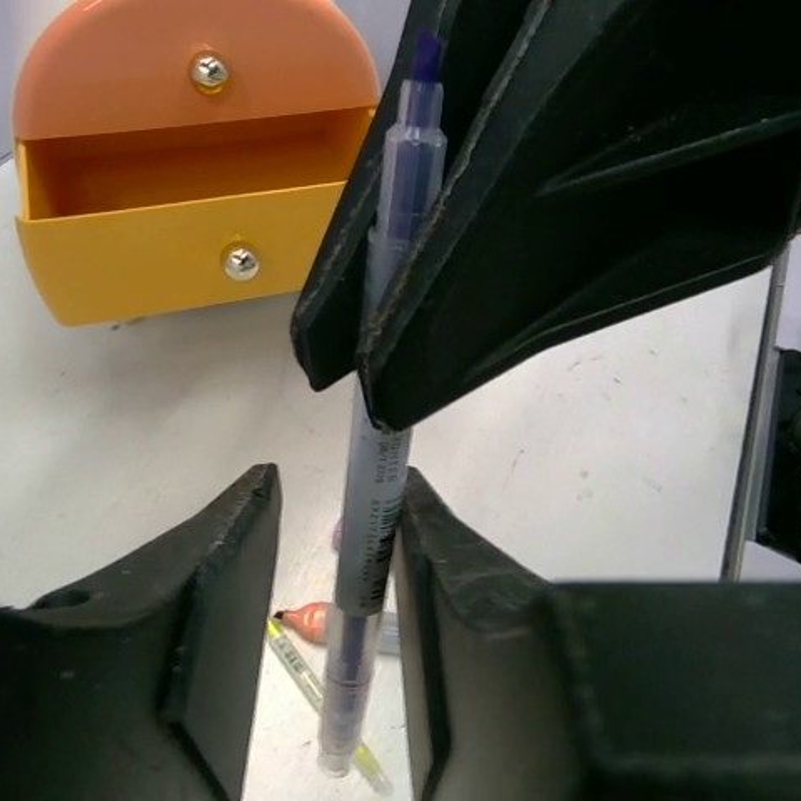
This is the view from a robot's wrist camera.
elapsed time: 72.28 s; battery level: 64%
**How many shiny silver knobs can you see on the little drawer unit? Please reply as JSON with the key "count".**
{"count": 2}

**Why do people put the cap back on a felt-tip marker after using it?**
Putting the cap back on keeps the ink from drying out.

**gripper pushed 0.5 meters where it points... still short of the yellow drawer @ (x=171, y=251)?**
No

**my fingertips and the orange semicircular drawer @ (x=194, y=75): how far apart in metres? Round it.**
0.30 meters in a straight line.

**In image terms, is the yellow drawer @ (x=171, y=251) left of the end effector?**
Yes

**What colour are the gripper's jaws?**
Black

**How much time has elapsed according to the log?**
The elapsed time is 72.28 s.

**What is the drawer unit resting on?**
A white tabletop

